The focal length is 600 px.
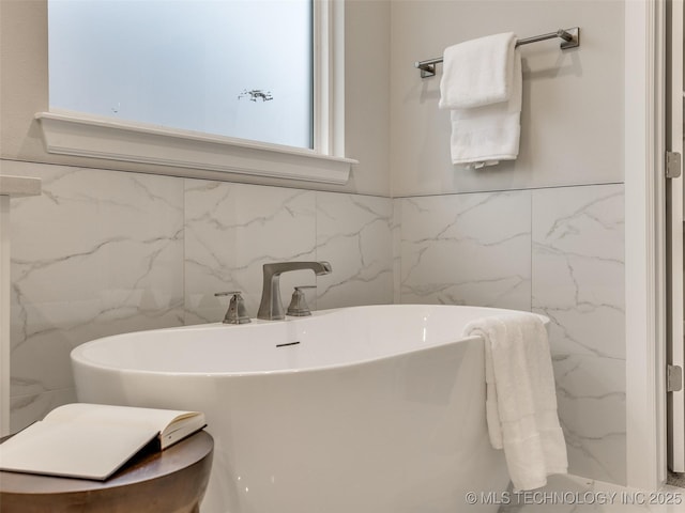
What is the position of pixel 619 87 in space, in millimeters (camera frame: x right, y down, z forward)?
(941, -577, 2049)

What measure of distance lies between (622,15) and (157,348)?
6.04 feet

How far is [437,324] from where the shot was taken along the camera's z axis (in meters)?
2.19

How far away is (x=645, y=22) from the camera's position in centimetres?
198

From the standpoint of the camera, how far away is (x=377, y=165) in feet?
8.64

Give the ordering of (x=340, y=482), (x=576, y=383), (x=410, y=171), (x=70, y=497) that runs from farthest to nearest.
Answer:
(x=410, y=171)
(x=576, y=383)
(x=340, y=482)
(x=70, y=497)

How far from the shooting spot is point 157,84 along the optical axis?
194 centimetres

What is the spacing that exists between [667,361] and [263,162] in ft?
5.12

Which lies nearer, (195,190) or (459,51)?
(195,190)

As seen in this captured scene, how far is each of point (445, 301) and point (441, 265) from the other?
153 millimetres

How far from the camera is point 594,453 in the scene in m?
2.12

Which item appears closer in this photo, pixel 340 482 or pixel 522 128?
pixel 340 482

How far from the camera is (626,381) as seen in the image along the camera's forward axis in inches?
80.7

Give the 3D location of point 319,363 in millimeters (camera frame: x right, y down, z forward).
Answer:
(-77, 360, 2018)

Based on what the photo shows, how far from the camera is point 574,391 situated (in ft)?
7.09

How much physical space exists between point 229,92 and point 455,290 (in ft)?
3.87

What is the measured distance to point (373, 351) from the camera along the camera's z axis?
7.25 feet

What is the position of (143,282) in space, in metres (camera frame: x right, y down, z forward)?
(-0.59, 0.08, 1.79)

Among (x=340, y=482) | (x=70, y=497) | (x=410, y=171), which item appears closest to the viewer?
(x=70, y=497)

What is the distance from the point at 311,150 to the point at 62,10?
1.05m

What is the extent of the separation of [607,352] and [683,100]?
3.05 ft

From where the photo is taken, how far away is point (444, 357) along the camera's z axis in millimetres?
1464

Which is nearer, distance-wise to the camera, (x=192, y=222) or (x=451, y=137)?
(x=192, y=222)
